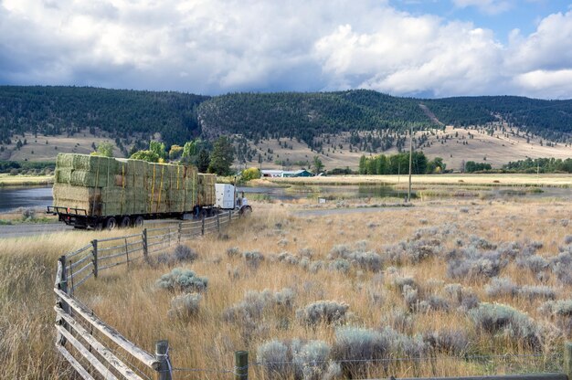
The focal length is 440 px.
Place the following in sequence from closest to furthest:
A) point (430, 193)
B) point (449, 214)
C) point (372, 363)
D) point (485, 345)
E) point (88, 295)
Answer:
point (372, 363), point (485, 345), point (88, 295), point (449, 214), point (430, 193)

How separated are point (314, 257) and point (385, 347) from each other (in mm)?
8559

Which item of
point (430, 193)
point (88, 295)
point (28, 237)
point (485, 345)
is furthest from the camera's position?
point (430, 193)

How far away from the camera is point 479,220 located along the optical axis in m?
25.7

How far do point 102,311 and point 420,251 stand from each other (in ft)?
31.8

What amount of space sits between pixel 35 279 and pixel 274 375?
270 inches

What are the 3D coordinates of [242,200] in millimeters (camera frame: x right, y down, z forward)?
(-3430, 830, 34438)

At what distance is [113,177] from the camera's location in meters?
23.2

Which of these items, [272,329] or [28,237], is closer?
[272,329]

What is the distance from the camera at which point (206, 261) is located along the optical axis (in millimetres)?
12680

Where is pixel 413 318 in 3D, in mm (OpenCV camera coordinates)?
(1943, 1957, 6645)

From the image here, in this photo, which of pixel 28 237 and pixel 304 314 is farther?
pixel 28 237

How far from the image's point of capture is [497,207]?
123 ft

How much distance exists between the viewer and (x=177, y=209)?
29.2m

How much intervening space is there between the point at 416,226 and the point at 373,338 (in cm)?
2024

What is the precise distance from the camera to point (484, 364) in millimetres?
5312

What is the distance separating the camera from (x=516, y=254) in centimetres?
1302

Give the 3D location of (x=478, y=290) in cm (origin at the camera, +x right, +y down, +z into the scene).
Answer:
(385, 202, 873)

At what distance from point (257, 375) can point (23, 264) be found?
26.3 ft

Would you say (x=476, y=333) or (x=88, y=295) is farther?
(x=88, y=295)

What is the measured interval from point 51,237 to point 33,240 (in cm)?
89

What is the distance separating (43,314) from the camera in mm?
6863

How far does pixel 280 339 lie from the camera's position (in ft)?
18.6
